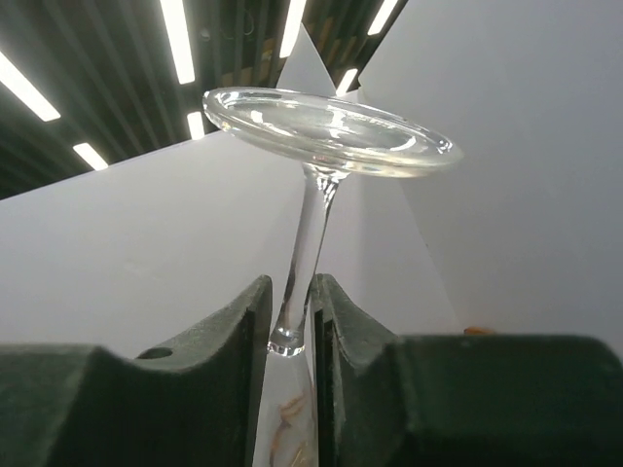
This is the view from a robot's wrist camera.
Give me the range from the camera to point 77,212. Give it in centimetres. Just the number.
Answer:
84.3
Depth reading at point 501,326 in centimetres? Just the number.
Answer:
79.3
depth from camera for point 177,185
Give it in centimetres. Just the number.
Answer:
88.2
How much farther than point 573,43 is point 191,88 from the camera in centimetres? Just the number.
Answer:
230.8
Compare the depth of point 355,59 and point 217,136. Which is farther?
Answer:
point 355,59
